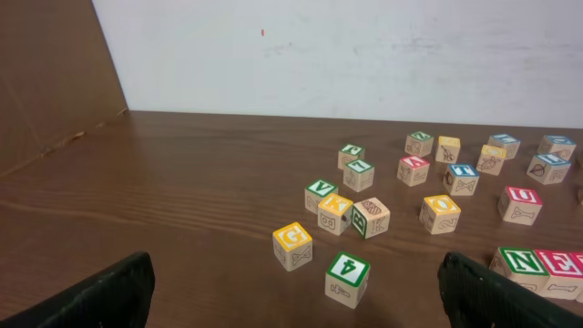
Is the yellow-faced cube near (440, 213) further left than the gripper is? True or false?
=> false
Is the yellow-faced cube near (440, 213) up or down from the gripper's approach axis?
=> down
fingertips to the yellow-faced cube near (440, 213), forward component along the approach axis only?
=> 19 cm
